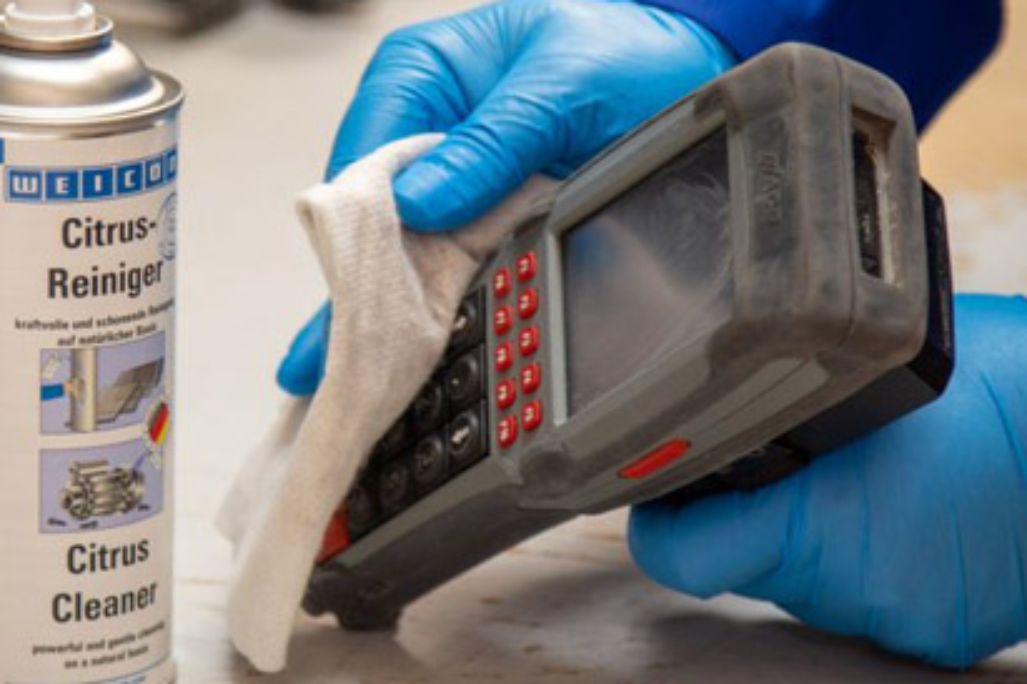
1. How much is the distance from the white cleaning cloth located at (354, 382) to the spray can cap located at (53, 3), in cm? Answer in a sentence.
The real-world distance between the white cleaning cloth located at (354, 382) and the spray can cap located at (53, 3) is approximately 12.8 cm.
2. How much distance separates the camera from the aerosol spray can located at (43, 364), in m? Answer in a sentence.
From the lens, the aerosol spray can located at (43, 364) is about 0.874 m away.
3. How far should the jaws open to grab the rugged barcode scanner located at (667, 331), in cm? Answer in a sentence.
In reality, the rugged barcode scanner located at (667, 331) is 8.8 cm wide.
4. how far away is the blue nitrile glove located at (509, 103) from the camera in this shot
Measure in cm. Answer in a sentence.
Seen from the camera, the blue nitrile glove located at (509, 103) lies at a depth of 97.8 cm.
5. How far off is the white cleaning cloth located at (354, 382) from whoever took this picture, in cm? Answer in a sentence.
The camera is separated from the white cleaning cloth located at (354, 382) by 91.4 cm.
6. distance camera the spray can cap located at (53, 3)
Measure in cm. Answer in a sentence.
Measured from the camera, the spray can cap located at (53, 3) is 86.8 cm away.
